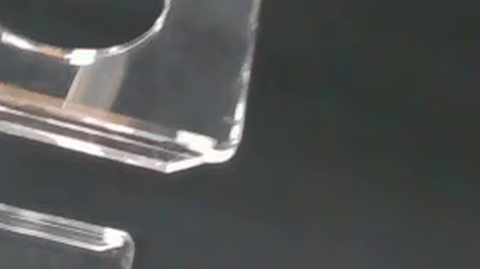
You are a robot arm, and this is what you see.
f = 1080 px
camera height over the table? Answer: The camera is 366mm above the table.
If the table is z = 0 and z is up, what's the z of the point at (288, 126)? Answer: Measured up from the table, the point at (288, 126) is at 0mm.
